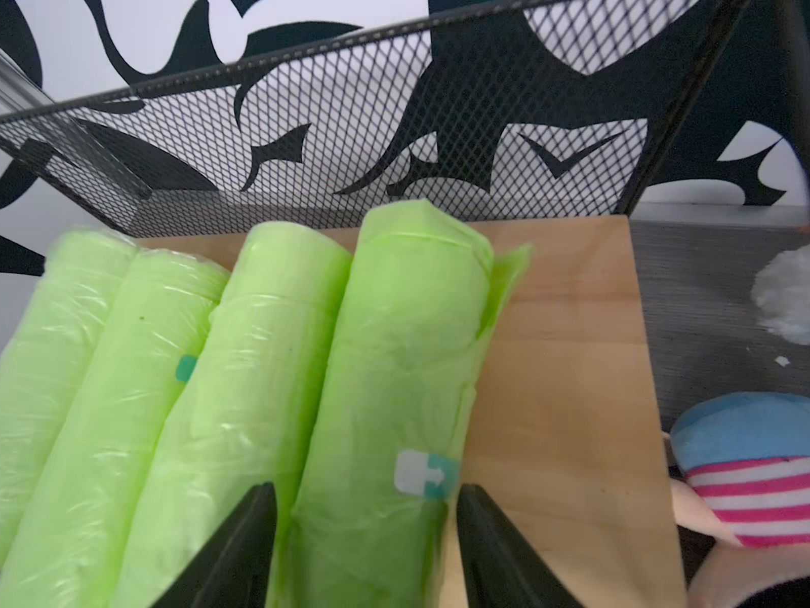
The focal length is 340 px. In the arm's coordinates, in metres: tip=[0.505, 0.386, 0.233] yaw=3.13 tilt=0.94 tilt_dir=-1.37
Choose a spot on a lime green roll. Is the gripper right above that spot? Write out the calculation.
Lime green roll: at (233, 442)
Spot straight below the gripper: (373, 500)
Gap right in the image ≈ -0.037 m
Gap up in the image ≈ 0.014 m
Image right, in the arm's axes = (cos(yaw), sin(yaw)) = (cos(3.13), sin(3.13)) = (-1.000, 0.012)
Image up, in the arm's axes = (-sin(yaw), cos(yaw)) = (-0.012, -1.000)
Move = gap right · image right + gap up · image up = -0.037 · (-1.000, 0.012) + 0.014 · (-0.012, -1.000) = (0.037, -0.014) m
Goal = tip + move = (0.505, 0.386) + (0.037, -0.014) = (0.542, 0.372) m
Length of the move = √(0.037² + (-0.014)²) = 0.040 m
Lined up (within 0.02 m)? 0.040 ≥ 0.02, so no
